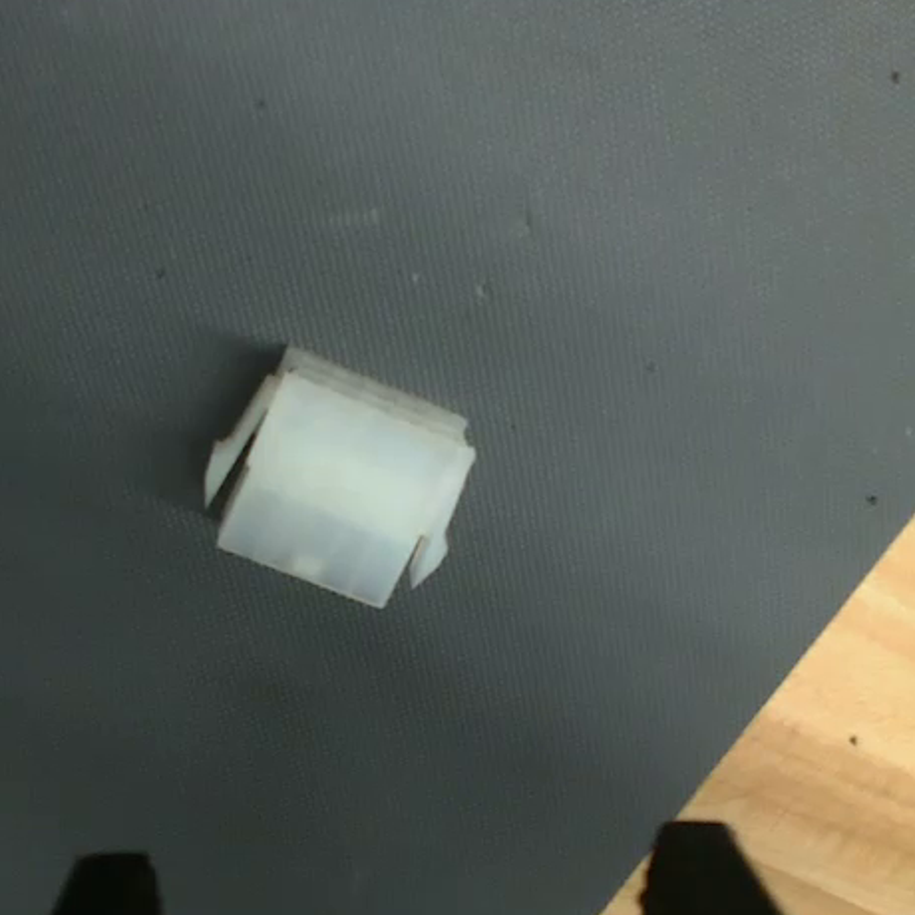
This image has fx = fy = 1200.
(1) Tell me the width of the white terminal at (353, 478) in the real world.
A. 112 mm
B. 28 mm
C. 14 mm
D. 56 mm
Solution: B.
(2) Distance of the white terminal at (353, 478) from the lens?
A. 96 mm
B. 143 mm
C. 64 mm
D. 43 mm
Solution: B.
